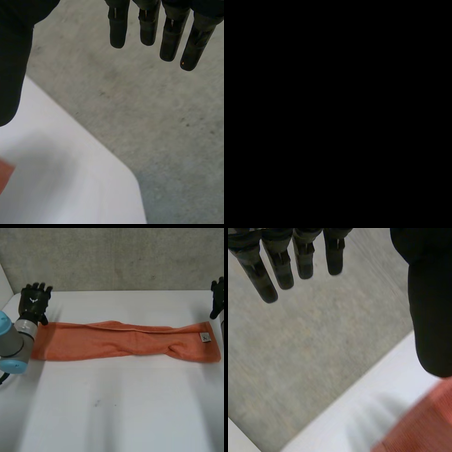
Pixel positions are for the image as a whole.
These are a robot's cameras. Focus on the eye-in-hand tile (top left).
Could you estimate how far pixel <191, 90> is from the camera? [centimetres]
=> 54.4 cm
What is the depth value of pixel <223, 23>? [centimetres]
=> 46.7 cm
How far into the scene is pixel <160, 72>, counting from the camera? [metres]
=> 0.548 m
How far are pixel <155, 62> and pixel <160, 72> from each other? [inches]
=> 1.3 in
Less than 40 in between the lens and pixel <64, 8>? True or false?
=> True
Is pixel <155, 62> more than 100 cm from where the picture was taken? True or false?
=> False
